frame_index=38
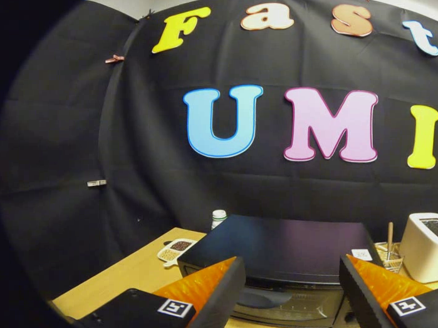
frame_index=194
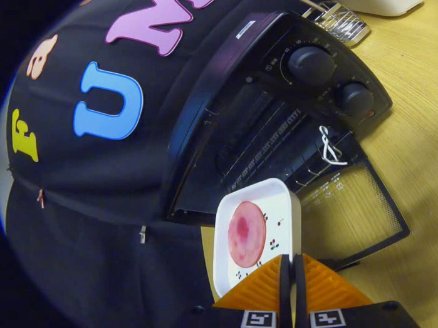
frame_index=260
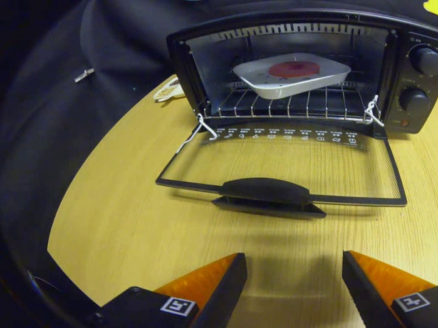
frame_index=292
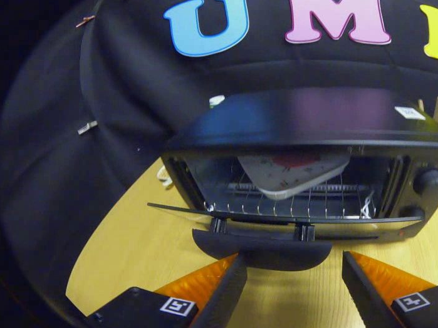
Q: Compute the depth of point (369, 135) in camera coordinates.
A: 13.5 cm
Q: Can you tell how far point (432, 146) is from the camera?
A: 9.9 cm
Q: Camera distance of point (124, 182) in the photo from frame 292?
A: 90.8 cm
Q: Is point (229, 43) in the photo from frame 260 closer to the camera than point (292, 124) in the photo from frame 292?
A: no
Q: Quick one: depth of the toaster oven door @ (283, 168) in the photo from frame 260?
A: 23.8 cm
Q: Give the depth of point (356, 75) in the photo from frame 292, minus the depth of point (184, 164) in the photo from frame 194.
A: 28.4 cm
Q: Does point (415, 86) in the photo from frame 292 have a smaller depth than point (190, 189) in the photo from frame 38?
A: yes
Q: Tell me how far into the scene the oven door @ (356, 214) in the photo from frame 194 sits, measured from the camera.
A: 19.4 cm
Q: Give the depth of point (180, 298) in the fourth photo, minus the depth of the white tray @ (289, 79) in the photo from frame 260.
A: -13.6 cm
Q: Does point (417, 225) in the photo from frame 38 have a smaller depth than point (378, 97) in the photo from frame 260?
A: no
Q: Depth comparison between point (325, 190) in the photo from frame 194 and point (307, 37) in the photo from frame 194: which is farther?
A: point (325, 190) in the photo from frame 194
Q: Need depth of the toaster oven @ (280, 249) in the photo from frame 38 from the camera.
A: 32.2 cm
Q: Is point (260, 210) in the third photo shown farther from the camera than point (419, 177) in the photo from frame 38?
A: no
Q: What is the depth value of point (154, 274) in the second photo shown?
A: 87.9 cm
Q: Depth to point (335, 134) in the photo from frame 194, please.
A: 19.4 cm
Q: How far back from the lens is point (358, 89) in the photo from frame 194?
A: 13.9 cm
